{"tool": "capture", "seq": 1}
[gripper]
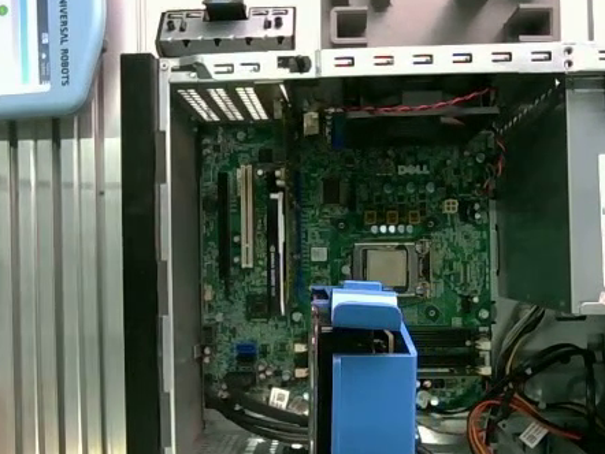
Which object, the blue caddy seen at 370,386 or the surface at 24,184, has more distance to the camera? The surface at 24,184.
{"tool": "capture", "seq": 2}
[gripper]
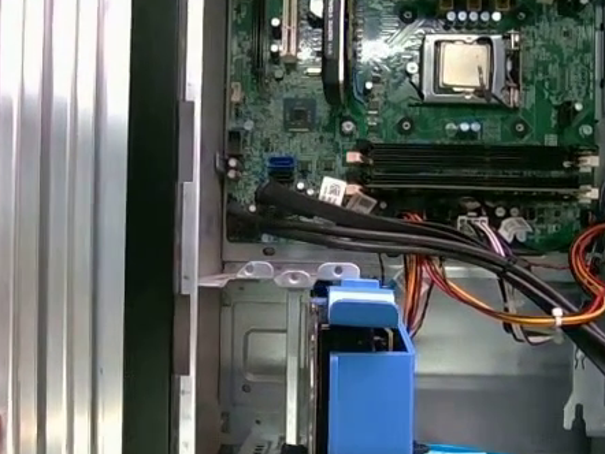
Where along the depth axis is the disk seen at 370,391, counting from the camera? 4.9 inches.
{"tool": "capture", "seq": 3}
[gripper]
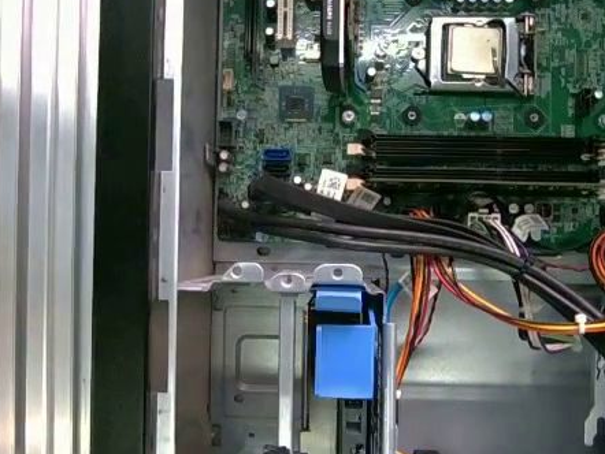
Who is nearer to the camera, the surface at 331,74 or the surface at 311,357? The surface at 311,357.
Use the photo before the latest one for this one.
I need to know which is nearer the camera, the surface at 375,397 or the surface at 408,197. The surface at 375,397.
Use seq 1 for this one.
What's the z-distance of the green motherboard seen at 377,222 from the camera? 17.9 inches.
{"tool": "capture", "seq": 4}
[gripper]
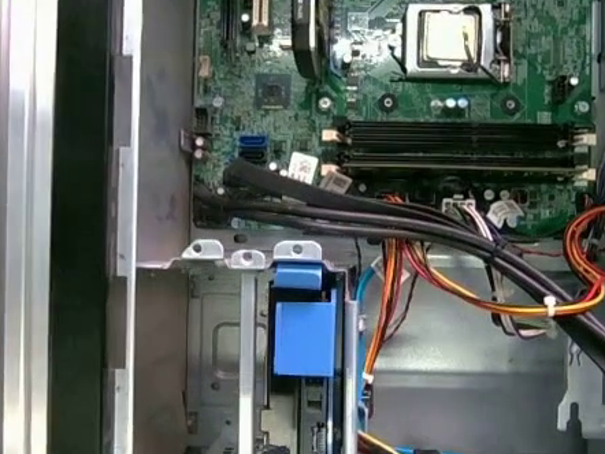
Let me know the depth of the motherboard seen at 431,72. 13.0 inches.
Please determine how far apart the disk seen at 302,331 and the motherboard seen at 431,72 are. 8.2 inches.
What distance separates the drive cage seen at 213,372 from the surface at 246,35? 8.4 inches.
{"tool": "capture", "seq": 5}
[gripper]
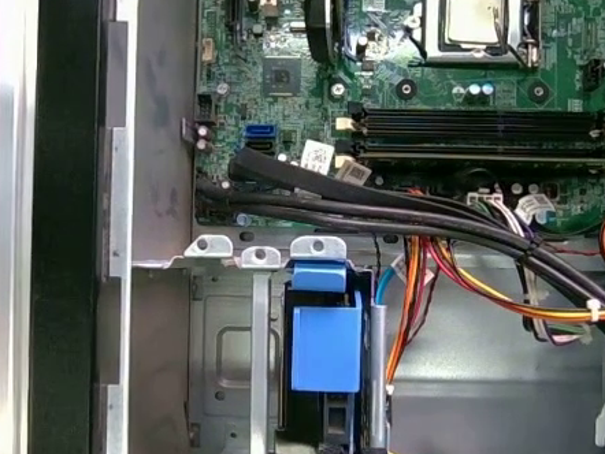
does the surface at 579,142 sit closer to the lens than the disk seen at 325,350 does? No.
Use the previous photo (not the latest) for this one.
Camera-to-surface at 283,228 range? 13.4 inches.
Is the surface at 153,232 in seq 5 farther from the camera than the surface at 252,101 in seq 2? No.
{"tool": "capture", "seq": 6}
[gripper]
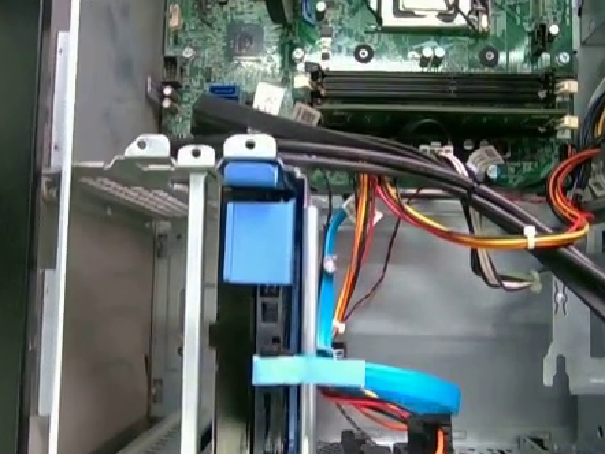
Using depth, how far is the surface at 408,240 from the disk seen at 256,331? 6.8 inches.
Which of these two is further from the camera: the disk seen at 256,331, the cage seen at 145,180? The cage.
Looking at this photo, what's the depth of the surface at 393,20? 12.7 inches.
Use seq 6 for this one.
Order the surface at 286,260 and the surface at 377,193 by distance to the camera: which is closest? The surface at 286,260.
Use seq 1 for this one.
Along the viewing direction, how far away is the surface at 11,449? 19.1 inches.
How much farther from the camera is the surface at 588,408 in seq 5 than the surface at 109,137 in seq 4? 4.8 inches.
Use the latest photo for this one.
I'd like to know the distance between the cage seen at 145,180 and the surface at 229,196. 1.9 inches.
